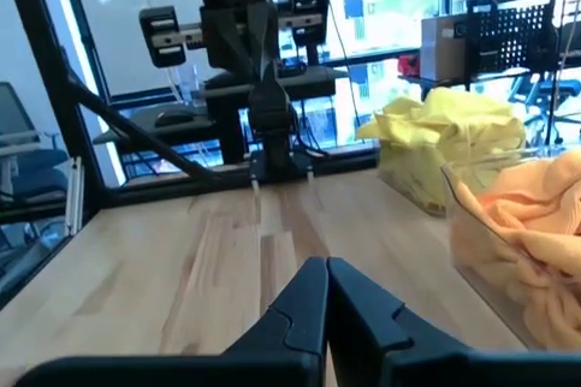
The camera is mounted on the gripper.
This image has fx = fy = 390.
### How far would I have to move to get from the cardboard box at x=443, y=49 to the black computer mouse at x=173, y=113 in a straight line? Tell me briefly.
About 188.9cm.

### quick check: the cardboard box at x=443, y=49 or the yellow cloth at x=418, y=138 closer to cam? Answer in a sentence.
It looks like the yellow cloth is nearer.

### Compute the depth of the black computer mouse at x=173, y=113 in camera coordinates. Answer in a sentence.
That's 127.2cm.

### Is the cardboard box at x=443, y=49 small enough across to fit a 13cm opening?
no

